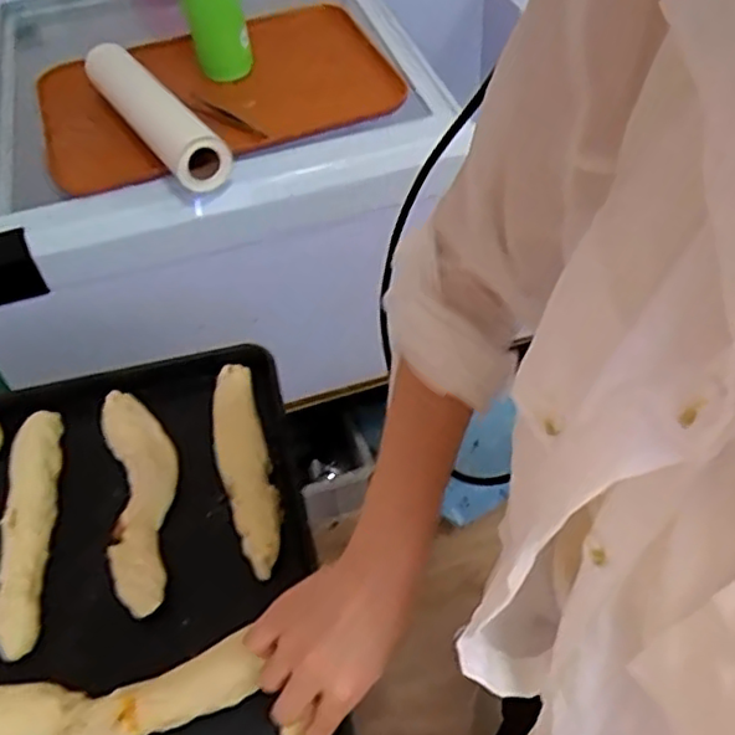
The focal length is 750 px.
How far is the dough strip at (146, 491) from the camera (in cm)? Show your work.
Edge pixels: (129, 393), (142, 619)
Physical span ≈ 19.6 cm
Span in the image = √((142 - 129)² + (619 - 393)²) = 226 px
Depth = focal length × physical span / span in the image = 750 × 19.6 / 226 = 65.0 cm
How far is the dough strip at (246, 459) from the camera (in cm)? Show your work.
Edge pixels: (221, 367), (270, 578)
Physical span ≈ 19.1 cm
Span in the image = √((270 - 221)² + (578 - 367)²) = 217 px
Depth = focal length × physical span / span in the image = 750 × 19.1 / 217 = 66.0 cm
